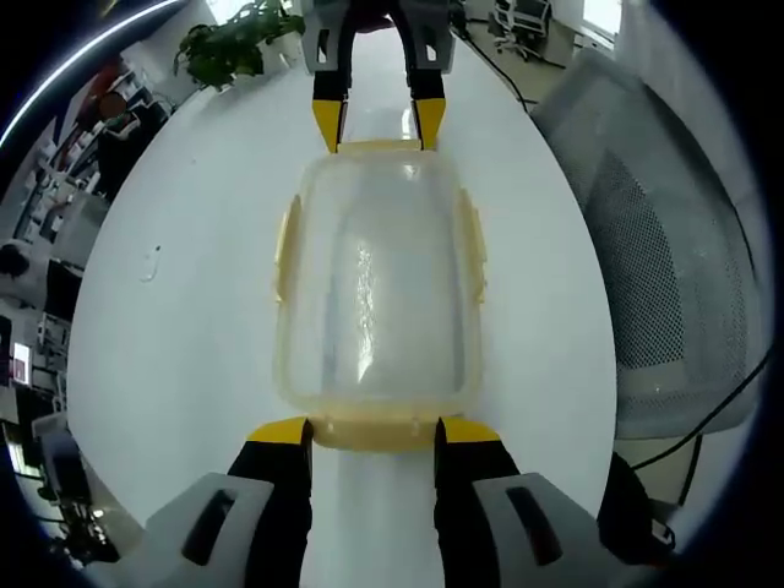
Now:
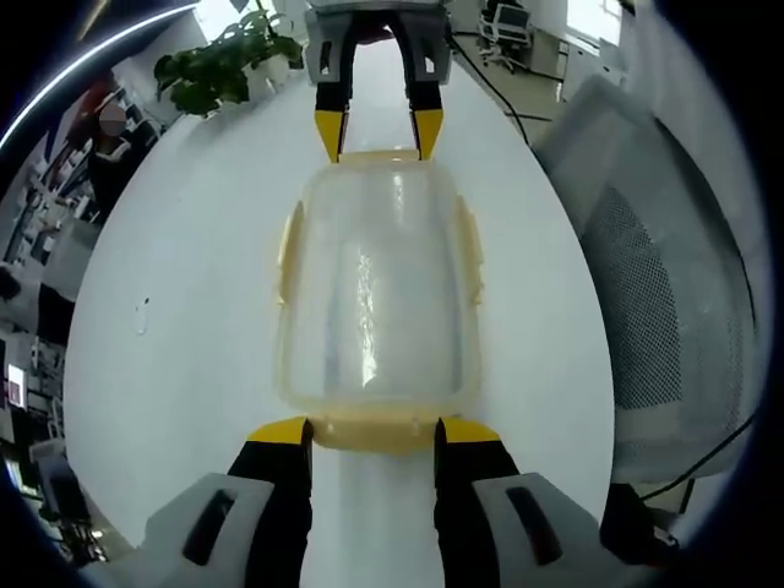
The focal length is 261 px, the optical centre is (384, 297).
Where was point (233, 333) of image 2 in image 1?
[239, 267]
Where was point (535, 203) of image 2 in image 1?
[530, 159]
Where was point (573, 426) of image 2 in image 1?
[571, 365]
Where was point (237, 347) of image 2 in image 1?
[241, 278]
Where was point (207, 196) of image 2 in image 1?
[222, 157]
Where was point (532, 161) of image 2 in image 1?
[529, 125]
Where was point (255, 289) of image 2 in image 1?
[263, 227]
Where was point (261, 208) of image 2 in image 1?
[273, 162]
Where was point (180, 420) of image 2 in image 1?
[179, 357]
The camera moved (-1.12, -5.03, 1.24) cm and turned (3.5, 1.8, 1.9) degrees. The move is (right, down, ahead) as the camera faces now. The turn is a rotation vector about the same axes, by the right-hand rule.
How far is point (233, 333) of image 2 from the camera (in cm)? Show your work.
Same point in image 1: (239, 267)
Lens distortion: too large to triangulate
Depth ~ 23.8 cm
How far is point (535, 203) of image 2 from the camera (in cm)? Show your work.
Same point in image 1: (530, 159)
Lens distortion: too large to triangulate
Depth ~ 24.9 cm
